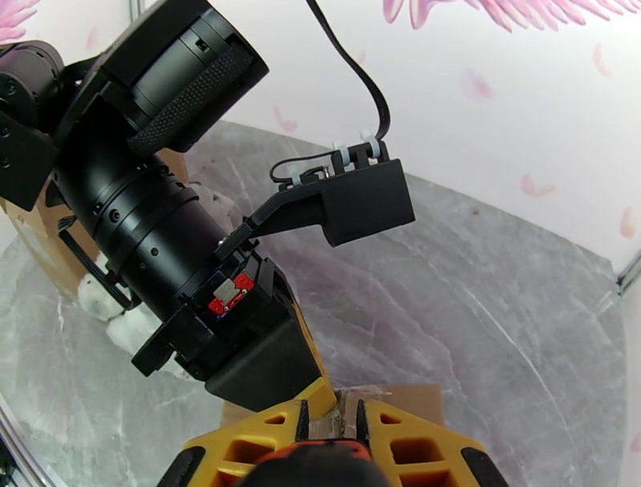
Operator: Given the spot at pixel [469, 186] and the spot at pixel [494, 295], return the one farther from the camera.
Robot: the spot at pixel [469, 186]
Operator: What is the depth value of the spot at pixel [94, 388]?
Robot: 28.5 cm
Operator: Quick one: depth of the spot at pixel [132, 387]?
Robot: 29.8 cm
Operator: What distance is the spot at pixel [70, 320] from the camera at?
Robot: 33.4 cm
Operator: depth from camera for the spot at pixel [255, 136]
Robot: 64.3 cm
